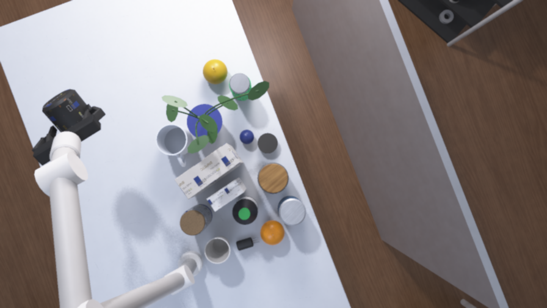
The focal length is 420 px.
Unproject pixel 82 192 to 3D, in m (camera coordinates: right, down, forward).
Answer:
(-0.562, 0.114, 1.235)

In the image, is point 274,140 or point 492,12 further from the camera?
point 492,12

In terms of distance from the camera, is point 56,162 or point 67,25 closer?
point 56,162

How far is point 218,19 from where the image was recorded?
1257mm

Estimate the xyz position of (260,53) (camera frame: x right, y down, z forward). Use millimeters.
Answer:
(-65, -497, 2082)

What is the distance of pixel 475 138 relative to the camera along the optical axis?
2100 mm

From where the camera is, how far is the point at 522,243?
2.094 metres

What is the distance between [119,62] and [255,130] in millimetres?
449

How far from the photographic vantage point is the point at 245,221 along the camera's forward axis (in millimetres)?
1125

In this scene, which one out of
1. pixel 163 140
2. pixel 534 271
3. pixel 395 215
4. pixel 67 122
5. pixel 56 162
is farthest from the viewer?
pixel 534 271

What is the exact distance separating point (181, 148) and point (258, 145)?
0.748 feet

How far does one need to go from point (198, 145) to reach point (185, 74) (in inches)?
15.55

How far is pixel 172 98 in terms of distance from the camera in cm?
90.8

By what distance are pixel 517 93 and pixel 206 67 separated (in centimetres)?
168.8

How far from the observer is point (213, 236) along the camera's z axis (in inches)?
48.89

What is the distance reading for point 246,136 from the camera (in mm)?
1208

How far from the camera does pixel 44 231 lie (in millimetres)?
2034
